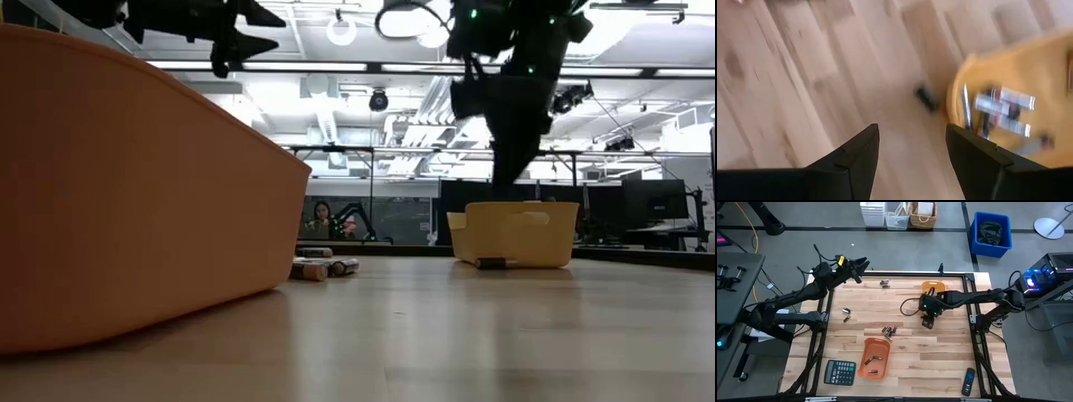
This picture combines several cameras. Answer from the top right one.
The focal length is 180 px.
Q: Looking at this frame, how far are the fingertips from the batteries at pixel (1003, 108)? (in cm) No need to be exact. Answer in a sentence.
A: Distance is 14 cm.
